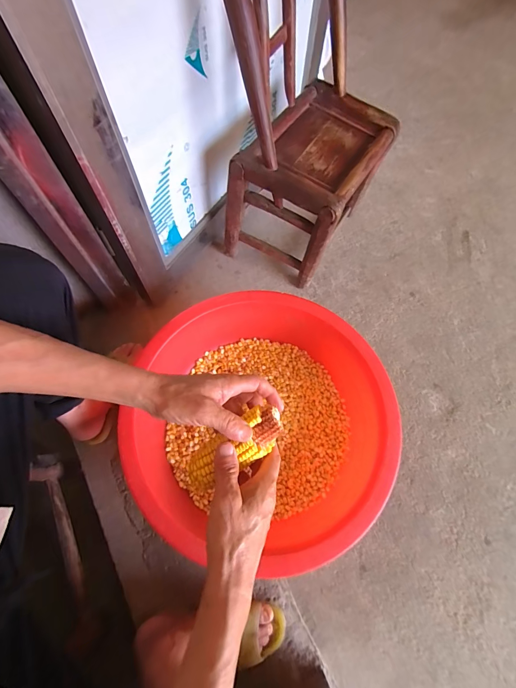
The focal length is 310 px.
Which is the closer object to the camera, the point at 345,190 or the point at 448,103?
the point at 345,190

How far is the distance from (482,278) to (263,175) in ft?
2.330

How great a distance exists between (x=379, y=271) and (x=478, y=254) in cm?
31.9

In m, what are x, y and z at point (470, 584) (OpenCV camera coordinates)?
(0.421, 0.476, 0.611)

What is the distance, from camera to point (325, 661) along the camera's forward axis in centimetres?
55.4

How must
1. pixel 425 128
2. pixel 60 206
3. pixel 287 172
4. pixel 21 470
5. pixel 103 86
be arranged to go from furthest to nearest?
pixel 425 128 > pixel 287 172 > pixel 60 206 > pixel 103 86 > pixel 21 470

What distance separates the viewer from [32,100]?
1.263 feet

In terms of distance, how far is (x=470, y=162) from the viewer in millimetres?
1089

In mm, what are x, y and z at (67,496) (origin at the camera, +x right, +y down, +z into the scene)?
(-449, 360, 729)

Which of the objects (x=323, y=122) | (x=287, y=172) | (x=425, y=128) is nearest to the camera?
(x=287, y=172)

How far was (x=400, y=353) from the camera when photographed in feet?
2.631

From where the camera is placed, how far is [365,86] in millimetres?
1248

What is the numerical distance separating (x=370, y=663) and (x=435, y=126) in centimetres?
159.9

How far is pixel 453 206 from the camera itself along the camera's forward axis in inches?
39.61

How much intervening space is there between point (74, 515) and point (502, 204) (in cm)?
151.8

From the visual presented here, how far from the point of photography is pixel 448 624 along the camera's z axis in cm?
58.4

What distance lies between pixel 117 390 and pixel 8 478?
0.701 feet

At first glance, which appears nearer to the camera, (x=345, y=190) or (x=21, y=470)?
(x=21, y=470)

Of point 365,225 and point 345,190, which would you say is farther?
point 365,225

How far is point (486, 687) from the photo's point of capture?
1.800 ft

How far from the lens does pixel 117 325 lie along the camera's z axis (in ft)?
2.662

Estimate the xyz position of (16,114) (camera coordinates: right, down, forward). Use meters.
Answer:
(-0.316, -0.302, 0.405)

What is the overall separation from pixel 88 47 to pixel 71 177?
6.74 inches
